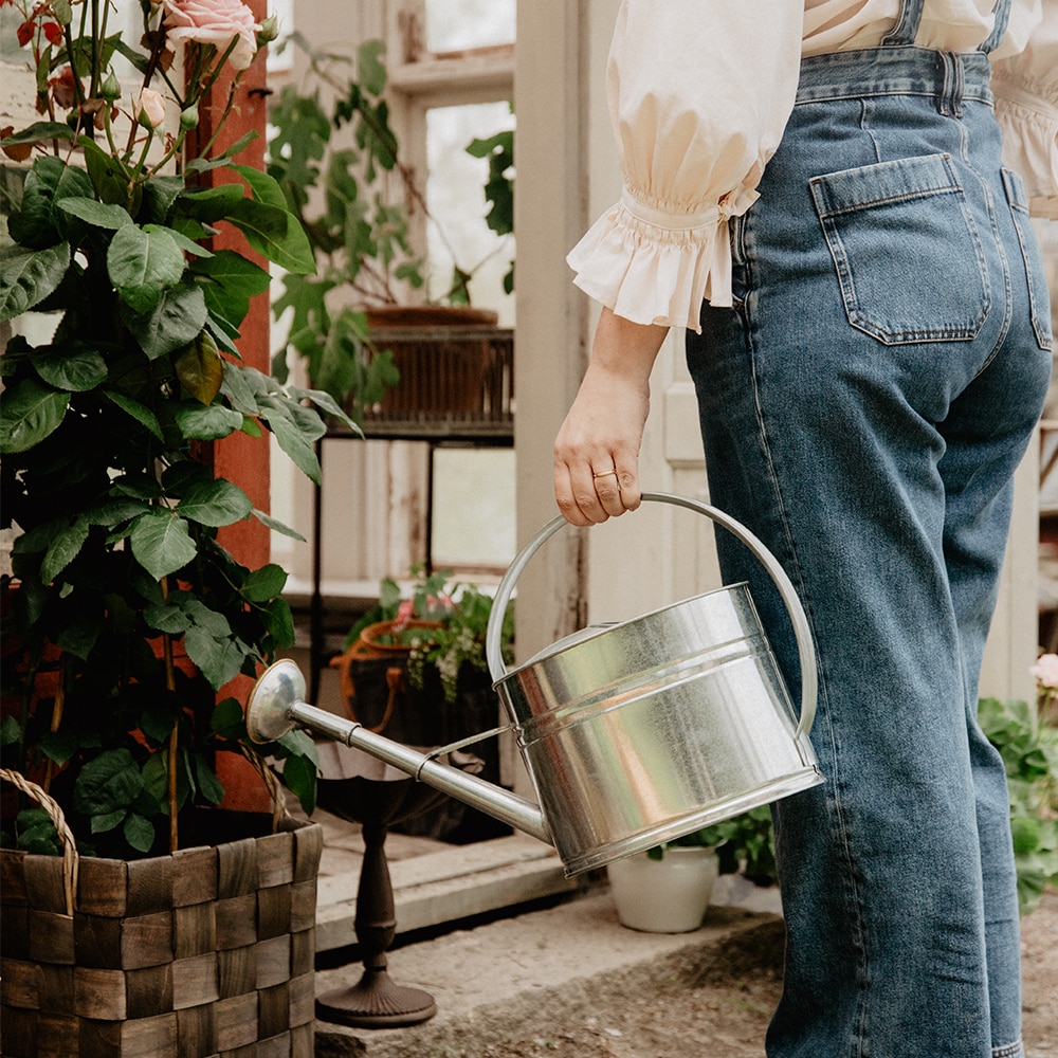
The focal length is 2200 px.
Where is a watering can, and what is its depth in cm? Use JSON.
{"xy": [619, 717], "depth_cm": 158.2}
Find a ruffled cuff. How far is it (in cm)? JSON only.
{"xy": [657, 261], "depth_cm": 158.2}
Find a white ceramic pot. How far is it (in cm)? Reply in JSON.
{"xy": [663, 889], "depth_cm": 247.8}
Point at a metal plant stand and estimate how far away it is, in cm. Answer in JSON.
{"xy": [376, 885], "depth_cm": 220.3}
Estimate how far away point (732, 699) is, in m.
1.583
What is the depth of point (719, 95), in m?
1.536
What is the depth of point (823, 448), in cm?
159.7
